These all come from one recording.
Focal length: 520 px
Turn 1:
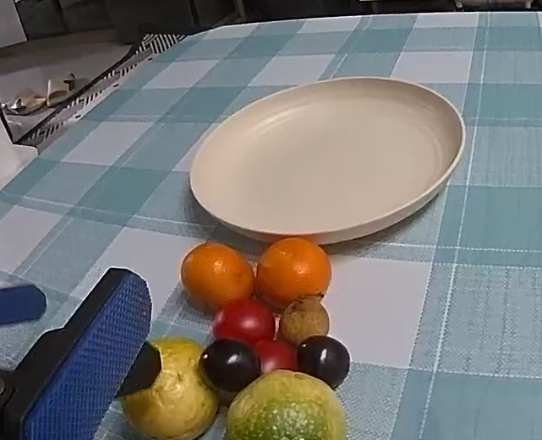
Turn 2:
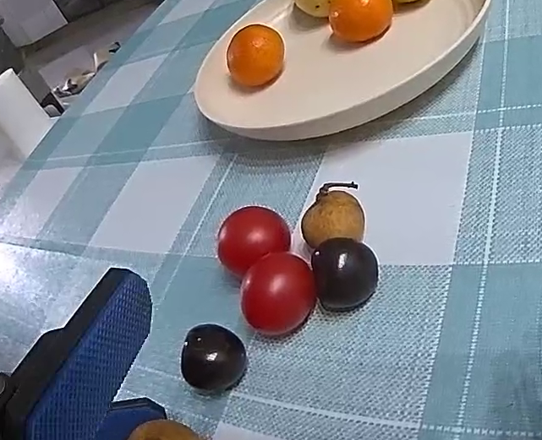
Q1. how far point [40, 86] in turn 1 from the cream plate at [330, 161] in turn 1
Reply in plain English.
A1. Estimated: 2.138 m.

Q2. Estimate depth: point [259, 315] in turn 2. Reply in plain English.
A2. Around 0.194 m.

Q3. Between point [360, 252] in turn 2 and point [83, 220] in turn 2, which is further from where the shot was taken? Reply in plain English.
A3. Point [83, 220] in turn 2 is further away.

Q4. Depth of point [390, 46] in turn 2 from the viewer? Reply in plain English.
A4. Approximately 0.299 m.

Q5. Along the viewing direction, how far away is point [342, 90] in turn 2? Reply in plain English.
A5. Close to 0.293 m.

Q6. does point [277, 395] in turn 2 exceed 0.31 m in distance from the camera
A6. No.

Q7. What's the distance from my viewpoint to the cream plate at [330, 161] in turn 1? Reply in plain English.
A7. Depth: 0.388 m.

